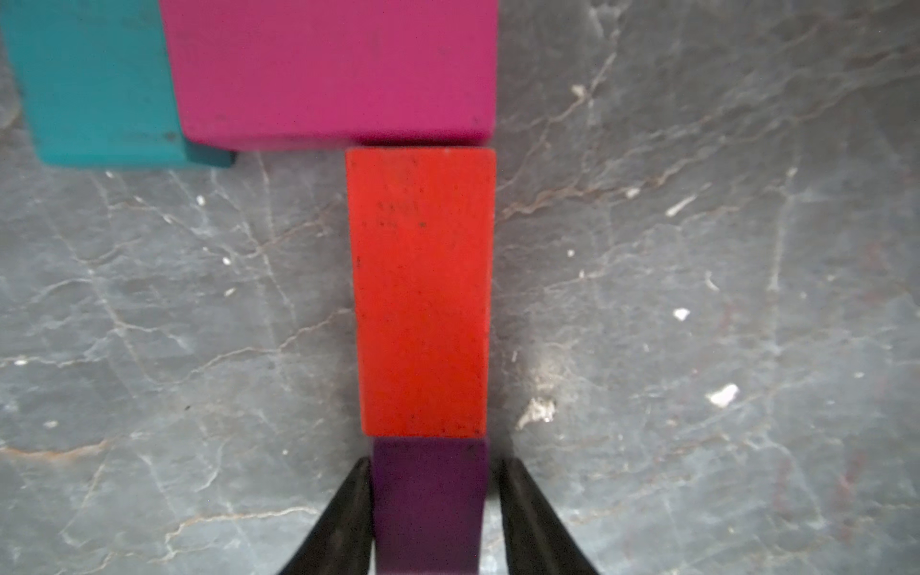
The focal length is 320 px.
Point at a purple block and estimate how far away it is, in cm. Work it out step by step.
Location: (428, 503)
Endpoints: (373, 506), (484, 506)
Size in the image = 484 − 373 = 111 px
True size ≈ 2.8 cm
Distance = focal length × true size ÷ size in the image = 320 × 2.8 ÷ 111 = 8.1 cm
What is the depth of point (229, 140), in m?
0.065
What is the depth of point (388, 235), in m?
0.066
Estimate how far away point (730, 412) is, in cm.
9.1
